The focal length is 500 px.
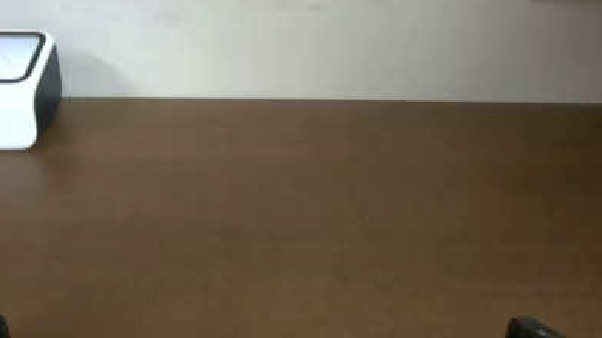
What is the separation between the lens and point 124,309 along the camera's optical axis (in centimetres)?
31.5

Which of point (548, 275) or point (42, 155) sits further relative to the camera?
point (42, 155)

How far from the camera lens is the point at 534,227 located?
0.433 meters

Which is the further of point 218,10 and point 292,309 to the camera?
point 218,10

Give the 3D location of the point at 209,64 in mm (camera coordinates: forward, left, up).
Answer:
(604, 114, 129)

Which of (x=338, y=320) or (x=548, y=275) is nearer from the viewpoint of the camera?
(x=338, y=320)

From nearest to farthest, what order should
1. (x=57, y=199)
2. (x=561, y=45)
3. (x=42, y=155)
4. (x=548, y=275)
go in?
1. (x=548, y=275)
2. (x=57, y=199)
3. (x=42, y=155)
4. (x=561, y=45)

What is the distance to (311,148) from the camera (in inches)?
20.68

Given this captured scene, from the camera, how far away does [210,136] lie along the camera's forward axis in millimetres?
535

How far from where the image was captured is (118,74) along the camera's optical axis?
1.962 ft

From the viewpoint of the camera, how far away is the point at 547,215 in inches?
17.74

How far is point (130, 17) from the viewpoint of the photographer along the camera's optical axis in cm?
56.4

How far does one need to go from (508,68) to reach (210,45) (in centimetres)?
37.1

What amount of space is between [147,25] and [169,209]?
10.42 inches

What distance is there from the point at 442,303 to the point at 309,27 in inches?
14.43

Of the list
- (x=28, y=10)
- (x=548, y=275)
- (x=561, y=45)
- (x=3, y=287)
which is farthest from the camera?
(x=561, y=45)

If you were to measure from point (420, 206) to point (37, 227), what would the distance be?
31.9 cm

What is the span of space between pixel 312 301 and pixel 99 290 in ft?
0.470

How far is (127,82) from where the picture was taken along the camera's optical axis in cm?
60.4

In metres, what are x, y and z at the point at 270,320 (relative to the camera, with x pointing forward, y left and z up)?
(0.319, 0.020, -0.096)

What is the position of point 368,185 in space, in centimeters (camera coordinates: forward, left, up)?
(46.9, -6.0, -1.5)

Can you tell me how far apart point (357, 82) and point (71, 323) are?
447 millimetres

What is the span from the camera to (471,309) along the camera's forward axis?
13.54 inches
